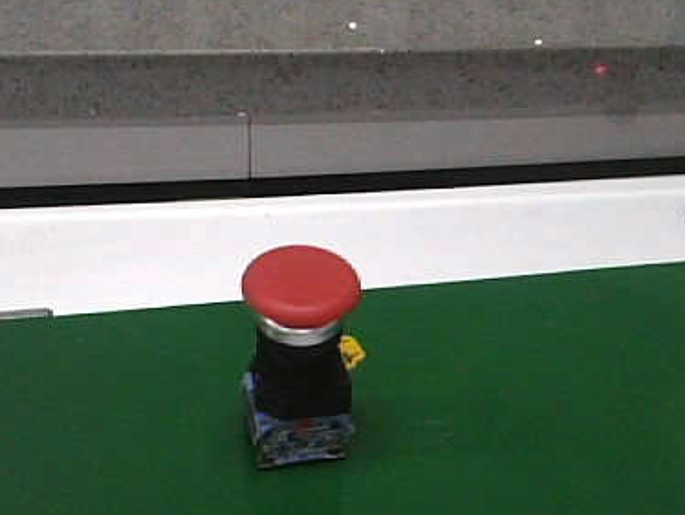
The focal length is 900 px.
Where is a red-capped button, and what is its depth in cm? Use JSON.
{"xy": [297, 284], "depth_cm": 27.7}
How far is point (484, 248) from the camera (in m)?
0.544
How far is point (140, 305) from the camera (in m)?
0.486
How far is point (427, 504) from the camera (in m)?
0.316
